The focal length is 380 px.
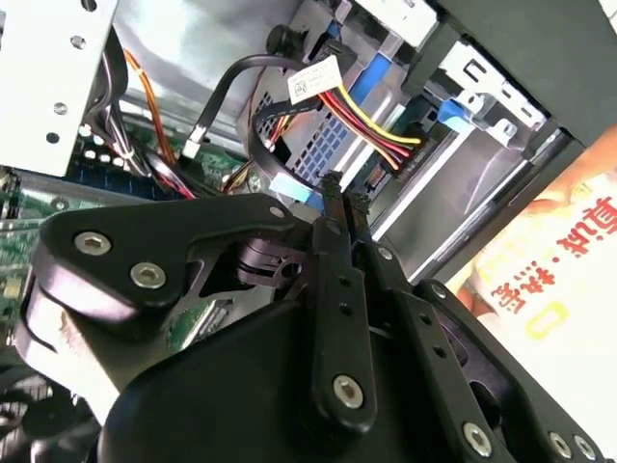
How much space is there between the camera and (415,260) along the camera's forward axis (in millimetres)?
251

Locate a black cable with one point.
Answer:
[254,142]

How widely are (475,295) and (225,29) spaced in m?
0.63

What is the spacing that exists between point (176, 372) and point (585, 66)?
0.19 m

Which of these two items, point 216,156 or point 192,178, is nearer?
point 192,178

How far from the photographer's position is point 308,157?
217 mm

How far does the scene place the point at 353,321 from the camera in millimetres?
80

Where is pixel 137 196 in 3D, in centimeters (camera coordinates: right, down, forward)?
(-12.0, -2.4, 27.0)

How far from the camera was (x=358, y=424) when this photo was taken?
2.32 inches

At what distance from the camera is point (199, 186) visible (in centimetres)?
24.7

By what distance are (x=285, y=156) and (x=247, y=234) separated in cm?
14.3

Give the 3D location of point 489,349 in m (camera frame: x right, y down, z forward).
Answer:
(0.048, 0.031, 0.099)

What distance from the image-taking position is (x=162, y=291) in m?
0.07

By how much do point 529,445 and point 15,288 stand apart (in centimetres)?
37.1

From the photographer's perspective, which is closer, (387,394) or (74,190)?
(387,394)

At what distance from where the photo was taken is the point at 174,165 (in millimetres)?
241

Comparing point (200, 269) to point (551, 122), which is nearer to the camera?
point (200, 269)

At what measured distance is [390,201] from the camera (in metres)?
0.20

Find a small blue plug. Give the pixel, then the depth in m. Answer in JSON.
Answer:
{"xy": [291, 192], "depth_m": 0.148}
